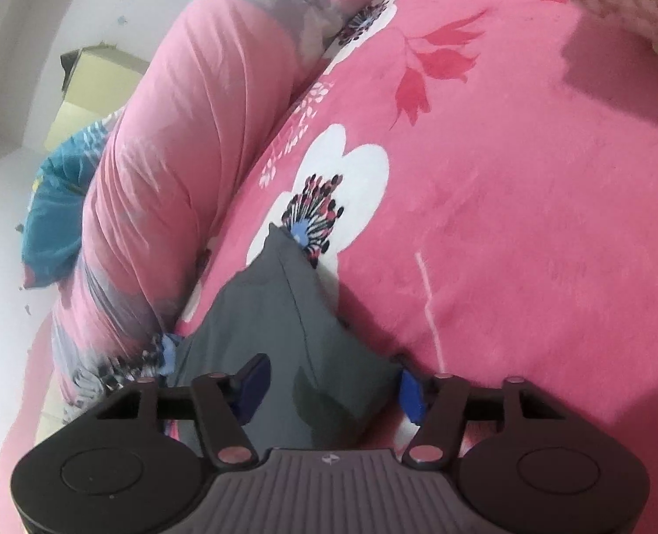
<question>How far back from the lens is the bedspread @ <531, 245>?</question>
<answer>Estimated at 11.3 cm.</answer>
<question>How far back from the lens is pixel <498, 313>?</question>
<answer>Estimated at 11.4 cm.</answer>
<question>How far back from the lens is the teal pillow @ <58, 210>?</question>
<answer>Estimated at 55.2 cm.</answer>
<question>How far back from the lens is pixel <522, 347>?</question>
<answer>Estimated at 9.9 cm.</answer>
<question>How far back from the lens is pixel <250, 139>?</question>
<answer>Estimated at 49.2 cm.</answer>
<question>How far back from the lens is pixel <111, 407>?</question>
<answer>Estimated at 6.4 cm.</answer>
<question>nearer the camera? pixel <569, 155> or pixel <469, 124></question>
<answer>Pixel <569, 155>, by the look of it.</answer>
